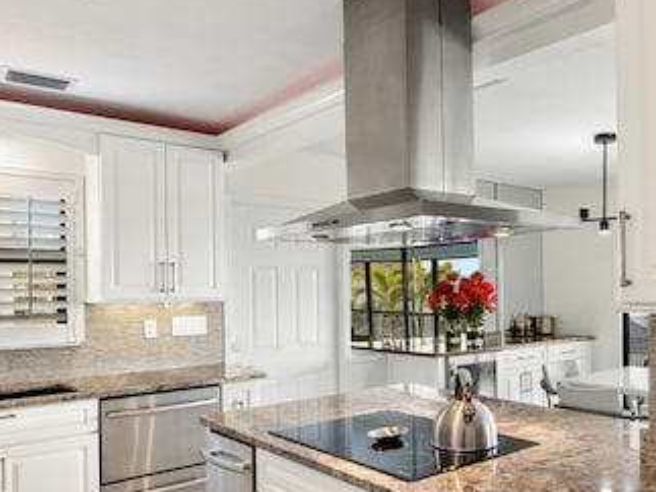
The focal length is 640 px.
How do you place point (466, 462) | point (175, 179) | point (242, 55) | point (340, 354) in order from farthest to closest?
point (340, 354)
point (175, 179)
point (242, 55)
point (466, 462)

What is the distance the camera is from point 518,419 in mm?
2459

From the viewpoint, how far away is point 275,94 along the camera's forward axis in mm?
3838

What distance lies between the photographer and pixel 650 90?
1.46 metres

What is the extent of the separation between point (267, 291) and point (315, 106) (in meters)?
1.96

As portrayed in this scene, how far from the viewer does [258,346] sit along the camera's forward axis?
5013 mm

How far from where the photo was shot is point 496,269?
253 inches

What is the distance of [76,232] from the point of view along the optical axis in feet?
13.6

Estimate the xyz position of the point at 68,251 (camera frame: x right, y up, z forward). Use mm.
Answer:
(-1475, -47, 4117)

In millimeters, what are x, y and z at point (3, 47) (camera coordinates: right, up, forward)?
(-1422, 878, 3305)

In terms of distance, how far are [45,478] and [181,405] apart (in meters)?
0.73

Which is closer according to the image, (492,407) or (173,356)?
(492,407)

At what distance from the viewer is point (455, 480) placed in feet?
5.66

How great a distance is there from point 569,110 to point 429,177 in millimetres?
2092

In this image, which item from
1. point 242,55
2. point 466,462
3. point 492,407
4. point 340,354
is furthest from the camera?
point 340,354

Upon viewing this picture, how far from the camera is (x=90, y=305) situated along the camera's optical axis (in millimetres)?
4264

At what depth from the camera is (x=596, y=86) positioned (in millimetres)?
3461

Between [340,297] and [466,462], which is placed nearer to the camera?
[466,462]

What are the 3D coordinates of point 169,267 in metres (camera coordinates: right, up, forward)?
(-0.95, -0.15, 4.24)

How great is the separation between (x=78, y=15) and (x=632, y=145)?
7.61ft

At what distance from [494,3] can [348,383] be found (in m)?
3.60

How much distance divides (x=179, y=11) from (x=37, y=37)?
0.75 metres
